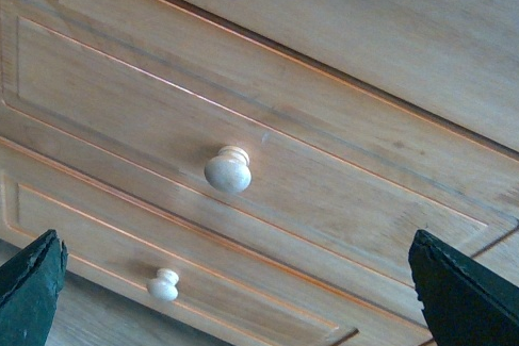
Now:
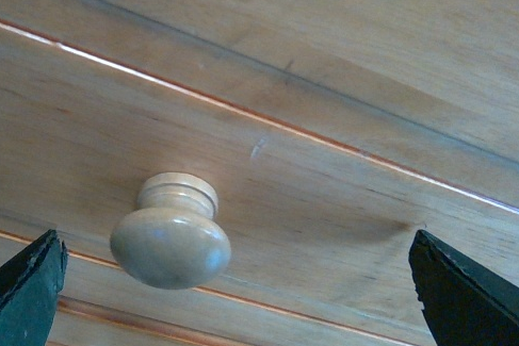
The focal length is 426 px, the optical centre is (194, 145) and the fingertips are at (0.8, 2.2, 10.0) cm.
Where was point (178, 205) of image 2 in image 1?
[231, 156]
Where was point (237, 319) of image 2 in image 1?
[259, 235]
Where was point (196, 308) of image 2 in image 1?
[238, 225]
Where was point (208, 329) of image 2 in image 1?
[245, 241]
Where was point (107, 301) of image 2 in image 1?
[194, 217]
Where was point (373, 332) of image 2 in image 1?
[333, 251]
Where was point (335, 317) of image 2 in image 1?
[310, 237]
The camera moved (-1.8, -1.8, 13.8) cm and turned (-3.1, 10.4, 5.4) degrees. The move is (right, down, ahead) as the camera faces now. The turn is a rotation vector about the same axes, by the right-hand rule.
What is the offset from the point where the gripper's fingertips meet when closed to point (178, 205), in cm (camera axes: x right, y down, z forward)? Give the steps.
Match in image 1: (231, 156)
Lens distortion: small
Corrected for the turn = (231, 156) rotated by (3.1, -10.4, -5.4) degrees = (153, 133)
Parallax in y = 133 - 205 = -72 px
Pixels from centre = 133 - 145 = -12 px
Depth = (focal length · move down - pixels from centre · move ahead) / parallax = (426 · (-1.8) - (-12) · 13.8) / (-72) = (-766.8 - (-165.6)) / (-72) = -601.2 / (-72) = 8.4 cm
Right of the camera = (x - centre x) · depth / focal length = (178 - 194) · 8.4 / 426 = -0.3 cm
Down from the camera = (y - centre y) · depth / focal length = (205 - 145) · 8.4 / 426 = 1.2 cm
Offset = (right, down, depth) - fingertips = (-0.3, 1.2, 8.4) - (0.8, 2.2, 10.0) = (-1.1, -1.0, -1.6) cm
Between the fingers? maybe
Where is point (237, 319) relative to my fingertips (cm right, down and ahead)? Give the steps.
Match in image 1: (259, 235)
Lens distortion: small
Corrected for the turn = (259, 235) rotated by (3.1, -10.4, -5.4) degrees = (188, 207)
Parallax in y = 207 - 319 = -112 px
Pixels from centre = 207 - 145 = 62 px
Depth = (focal length · move down - pixels from centre · move ahead) / parallax = (426 · (-1.8) - 62 · 13.8) / (-112) = (-766.8 - 855.6) / (-112) = -1622.4 / (-112) = 14.5 cm
Right of the camera = (x - centre x) · depth / focal length = (237 - 194) · 14.5 / 426 = 1.5 cm
Down from the camera = (y - centre y) · depth / focal length = (319 - 145) · 14.5 / 426 = 5.9 cm
Offset = (right, down, depth) - fingertips = (1.5, 5.9, 14.5) - (0.8, 2.2, 10.0) = (0.7, 3.7, 4.5) cm
Between the fingers? no
